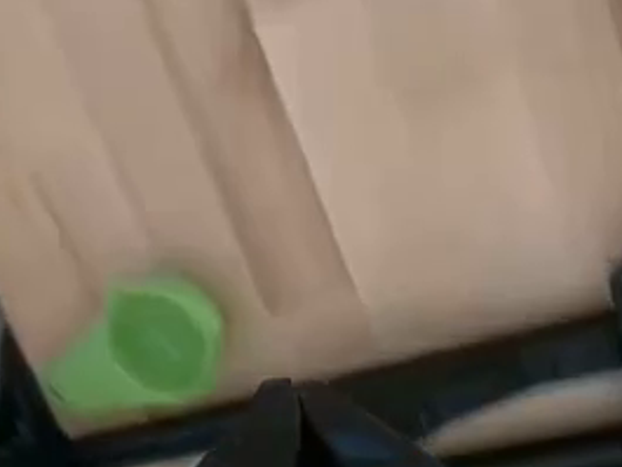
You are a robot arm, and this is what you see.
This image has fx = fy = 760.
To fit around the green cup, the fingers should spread 6.3 cm.
